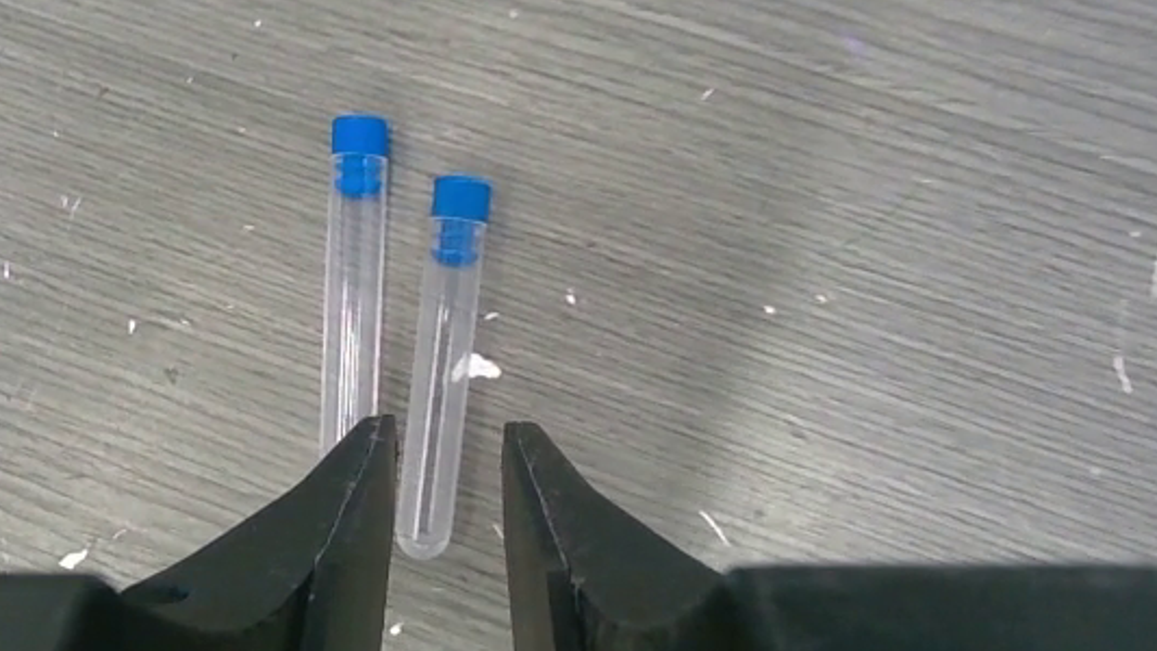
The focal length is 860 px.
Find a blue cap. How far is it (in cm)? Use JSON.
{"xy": [357, 133], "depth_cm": 18.8}
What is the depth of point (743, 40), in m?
0.19
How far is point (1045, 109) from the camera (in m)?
0.19
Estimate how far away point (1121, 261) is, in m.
0.19
